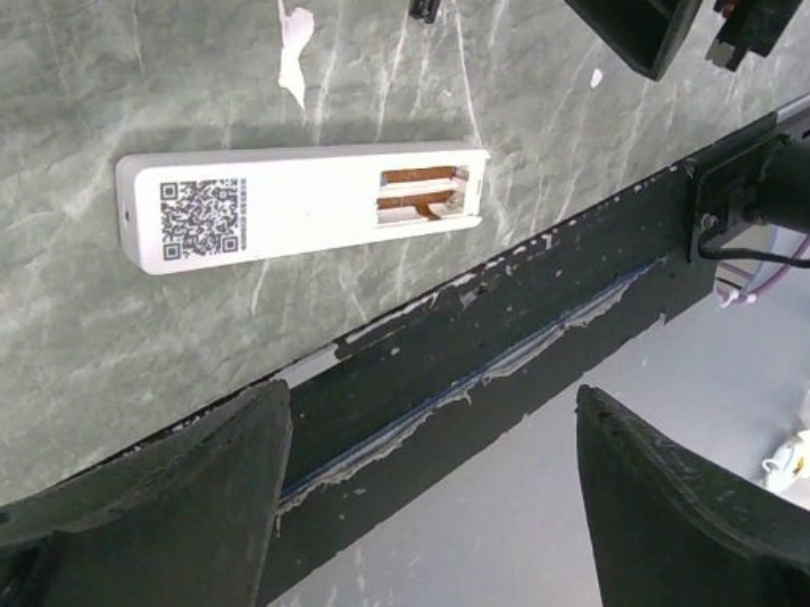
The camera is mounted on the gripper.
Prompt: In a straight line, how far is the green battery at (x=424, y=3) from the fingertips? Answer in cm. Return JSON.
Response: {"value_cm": 18.0}

